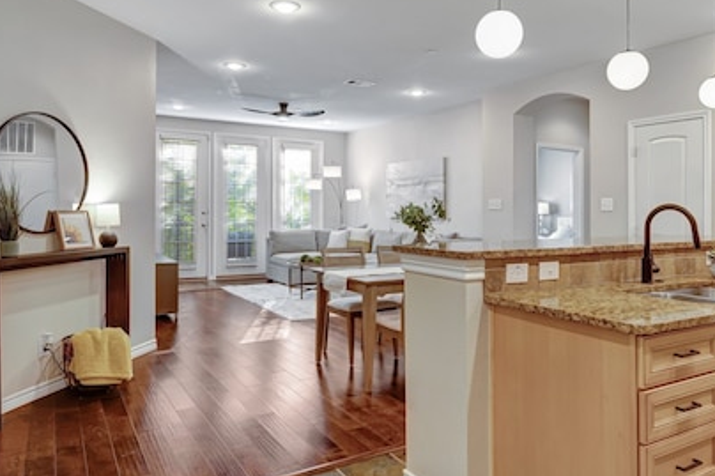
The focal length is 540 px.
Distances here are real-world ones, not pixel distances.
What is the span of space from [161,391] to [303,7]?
2880mm

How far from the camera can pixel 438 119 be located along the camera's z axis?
313 inches

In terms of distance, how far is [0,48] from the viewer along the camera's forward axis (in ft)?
10.7

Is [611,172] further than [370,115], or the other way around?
[370,115]

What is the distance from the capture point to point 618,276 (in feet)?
8.06

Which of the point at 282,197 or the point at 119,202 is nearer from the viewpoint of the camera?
the point at 119,202

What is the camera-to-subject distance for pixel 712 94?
325 centimetres

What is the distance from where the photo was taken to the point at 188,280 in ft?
29.2

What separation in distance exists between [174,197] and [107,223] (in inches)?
191

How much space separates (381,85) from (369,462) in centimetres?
466

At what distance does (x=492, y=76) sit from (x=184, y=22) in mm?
3276

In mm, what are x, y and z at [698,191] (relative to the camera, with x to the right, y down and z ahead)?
(2842, -390, 4381)

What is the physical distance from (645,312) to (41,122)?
366 cm

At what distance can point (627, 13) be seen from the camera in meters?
3.82

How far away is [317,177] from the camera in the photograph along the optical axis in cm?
1003

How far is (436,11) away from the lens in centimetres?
386

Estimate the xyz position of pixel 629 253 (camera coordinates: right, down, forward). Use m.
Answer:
(1.27, 0.07, 2.48)

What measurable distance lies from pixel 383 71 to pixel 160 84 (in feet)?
9.01

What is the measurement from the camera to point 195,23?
4170 millimetres

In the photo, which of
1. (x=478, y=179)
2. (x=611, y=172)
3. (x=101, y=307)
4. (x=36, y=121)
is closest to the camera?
(x=36, y=121)

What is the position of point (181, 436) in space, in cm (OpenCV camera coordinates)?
(-97, 108, 305)

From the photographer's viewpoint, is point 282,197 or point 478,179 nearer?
point 478,179

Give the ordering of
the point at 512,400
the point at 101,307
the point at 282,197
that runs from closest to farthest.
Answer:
the point at 512,400
the point at 101,307
the point at 282,197
